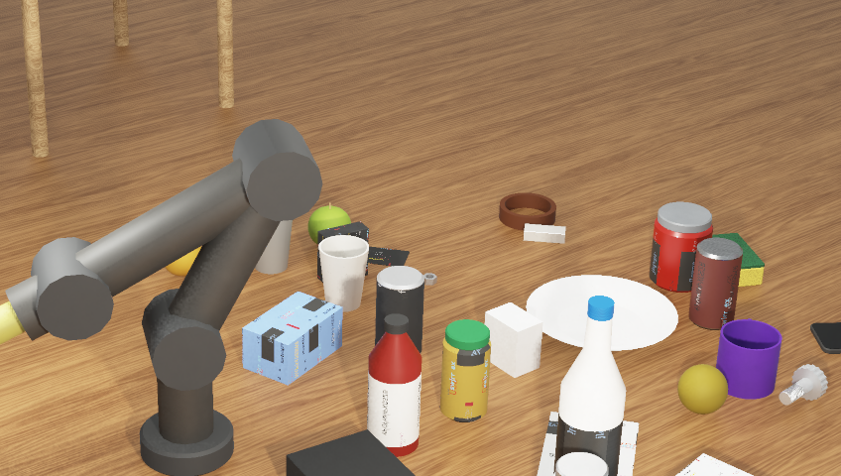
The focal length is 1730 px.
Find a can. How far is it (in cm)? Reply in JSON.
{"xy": [401, 298], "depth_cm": 235.6}
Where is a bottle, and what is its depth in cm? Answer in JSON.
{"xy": [395, 388], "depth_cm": 215.4}
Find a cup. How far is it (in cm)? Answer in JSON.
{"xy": [343, 270], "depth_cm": 248.6}
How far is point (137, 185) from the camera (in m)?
2.88
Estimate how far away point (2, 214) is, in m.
2.77
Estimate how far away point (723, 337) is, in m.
2.34
